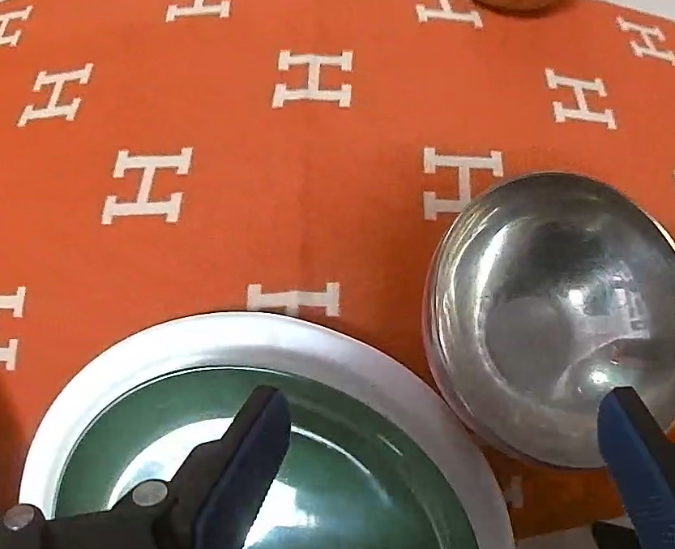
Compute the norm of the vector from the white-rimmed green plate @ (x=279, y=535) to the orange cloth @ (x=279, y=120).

Going straight from the white-rimmed green plate @ (x=279, y=535) to the orange cloth @ (x=279, y=120) covers 20.9cm.

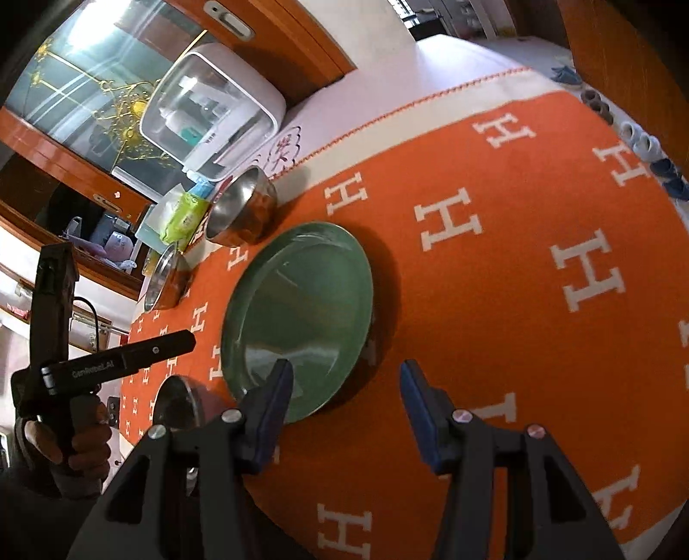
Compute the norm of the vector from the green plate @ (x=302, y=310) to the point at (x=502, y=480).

Going straight from the green plate @ (x=302, y=310) to the point at (x=502, y=480) covers 19.2cm.

